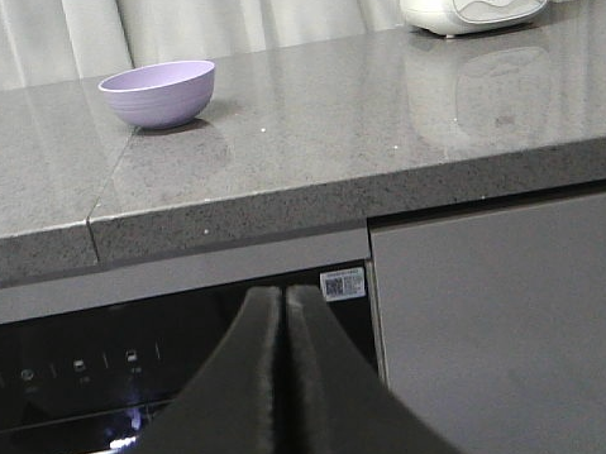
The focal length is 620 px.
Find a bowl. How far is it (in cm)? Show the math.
Location: (161, 95)
Edges: (109, 104), (213, 88)
Size in pixels = sqrt((213 - 109)^2 + (104 - 88)^2) = 105 px
Actual size: about 11.5 cm
Distance = focal length * actual size / size in pixels = 620 * 11.5 / 105 = 67.9 cm
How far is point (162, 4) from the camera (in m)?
1.09
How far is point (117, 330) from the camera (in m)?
0.56
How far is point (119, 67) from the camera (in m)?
1.10
